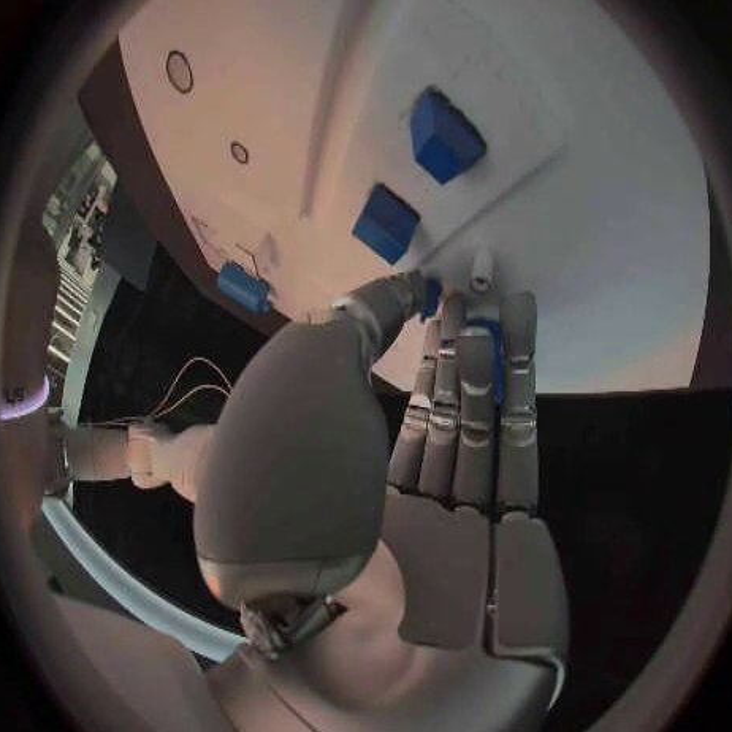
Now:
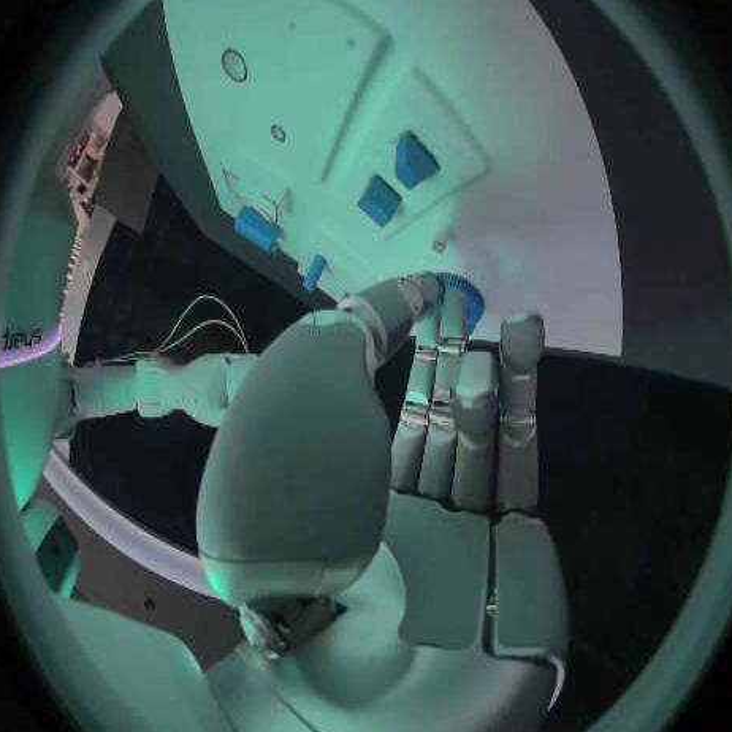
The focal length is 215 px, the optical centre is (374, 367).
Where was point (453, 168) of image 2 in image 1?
[508, 149]
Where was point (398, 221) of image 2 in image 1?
[416, 253]
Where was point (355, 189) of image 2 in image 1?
[349, 212]
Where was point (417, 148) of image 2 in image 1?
[449, 113]
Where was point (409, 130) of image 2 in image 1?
[432, 86]
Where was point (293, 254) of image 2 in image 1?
[289, 312]
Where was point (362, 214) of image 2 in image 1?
[362, 247]
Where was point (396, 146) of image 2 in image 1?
[411, 119]
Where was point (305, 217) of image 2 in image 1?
[292, 268]
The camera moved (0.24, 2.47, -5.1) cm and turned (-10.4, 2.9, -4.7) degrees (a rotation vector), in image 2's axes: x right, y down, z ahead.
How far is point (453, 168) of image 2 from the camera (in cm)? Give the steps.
Match in image 1: (508, 149)
Lens distortion: too large to triangulate
Estimated depth ≈ 8.7 cm
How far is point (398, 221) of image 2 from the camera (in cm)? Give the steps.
Match in image 1: (416, 253)
Lens distortion: too large to triangulate
Estimated depth ≈ 14.2 cm
